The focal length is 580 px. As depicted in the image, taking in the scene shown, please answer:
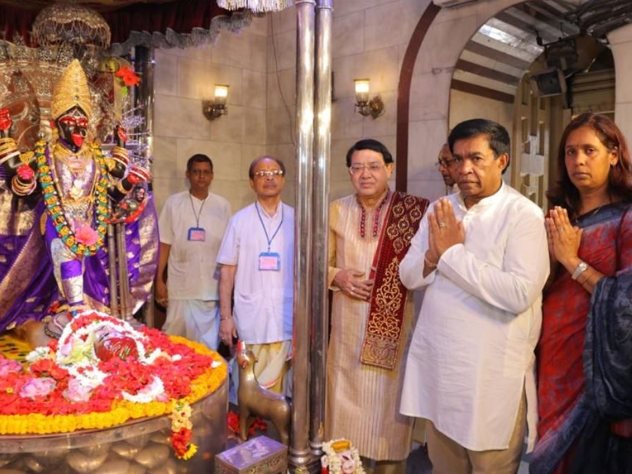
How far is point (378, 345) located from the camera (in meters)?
2.91

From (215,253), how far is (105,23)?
6.41ft

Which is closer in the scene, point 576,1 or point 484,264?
point 484,264

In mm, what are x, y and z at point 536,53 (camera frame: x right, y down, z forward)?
(2282, -1902, 6051)

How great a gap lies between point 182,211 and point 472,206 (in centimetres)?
311

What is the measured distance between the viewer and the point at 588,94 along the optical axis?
7.69 meters

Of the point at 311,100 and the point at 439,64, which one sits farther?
the point at 439,64

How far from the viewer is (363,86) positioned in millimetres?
5818

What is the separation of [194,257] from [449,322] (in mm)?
2961

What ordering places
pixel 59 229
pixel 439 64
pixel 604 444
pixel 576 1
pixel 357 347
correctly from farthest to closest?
1. pixel 439 64
2. pixel 576 1
3. pixel 59 229
4. pixel 357 347
5. pixel 604 444

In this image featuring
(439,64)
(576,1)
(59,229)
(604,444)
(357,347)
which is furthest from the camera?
(439,64)

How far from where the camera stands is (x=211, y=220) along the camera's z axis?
489 cm

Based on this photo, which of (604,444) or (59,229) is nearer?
(604,444)

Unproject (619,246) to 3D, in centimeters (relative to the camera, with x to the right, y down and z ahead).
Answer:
(108, 4, 210)

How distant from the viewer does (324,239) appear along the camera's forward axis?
2446 millimetres

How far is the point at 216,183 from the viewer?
647 centimetres

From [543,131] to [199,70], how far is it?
14.5 ft

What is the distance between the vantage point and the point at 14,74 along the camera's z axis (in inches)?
168

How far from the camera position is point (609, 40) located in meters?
4.51

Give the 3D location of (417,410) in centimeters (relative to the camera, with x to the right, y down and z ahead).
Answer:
(42, 72, 242)

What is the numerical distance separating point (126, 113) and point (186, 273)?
159 centimetres

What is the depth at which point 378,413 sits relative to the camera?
2.91 meters

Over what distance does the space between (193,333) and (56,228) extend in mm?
1557
